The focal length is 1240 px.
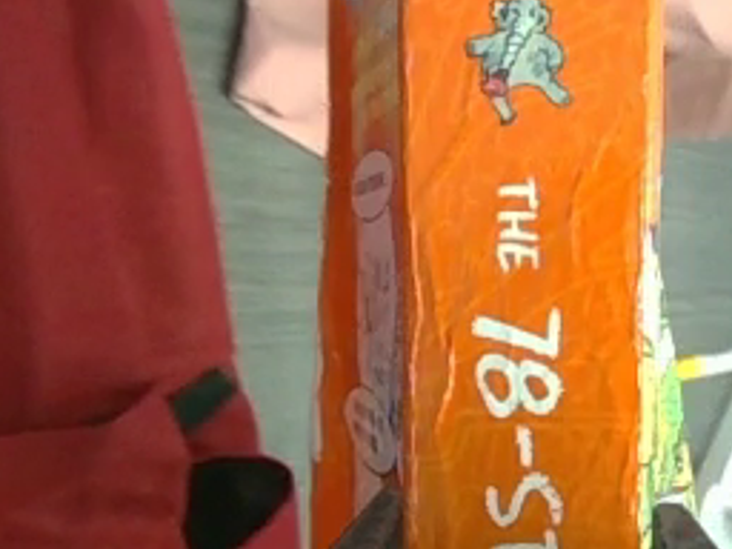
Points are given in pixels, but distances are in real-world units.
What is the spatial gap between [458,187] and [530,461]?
2.5 centimetres

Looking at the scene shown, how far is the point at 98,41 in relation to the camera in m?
0.323

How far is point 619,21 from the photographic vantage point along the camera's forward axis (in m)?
0.107

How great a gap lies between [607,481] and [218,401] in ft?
0.868

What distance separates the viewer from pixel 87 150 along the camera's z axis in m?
0.311

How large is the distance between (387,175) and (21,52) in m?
0.185

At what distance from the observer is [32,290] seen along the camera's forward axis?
10.99 inches

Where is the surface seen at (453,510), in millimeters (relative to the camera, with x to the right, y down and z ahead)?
(8, 21, 107)

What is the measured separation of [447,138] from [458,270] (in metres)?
0.011

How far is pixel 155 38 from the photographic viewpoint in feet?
1.095

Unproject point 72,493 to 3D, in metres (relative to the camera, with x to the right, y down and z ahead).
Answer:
(-0.063, 0.049, 0.281)

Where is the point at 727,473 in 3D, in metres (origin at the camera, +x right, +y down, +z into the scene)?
(0.204, 0.112, 0.670)

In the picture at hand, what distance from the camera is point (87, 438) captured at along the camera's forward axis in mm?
267

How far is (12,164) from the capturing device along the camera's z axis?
28.2 centimetres

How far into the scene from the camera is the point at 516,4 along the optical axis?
0.355 ft

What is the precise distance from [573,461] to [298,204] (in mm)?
345

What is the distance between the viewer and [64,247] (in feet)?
0.946

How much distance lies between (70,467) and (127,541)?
3.1cm
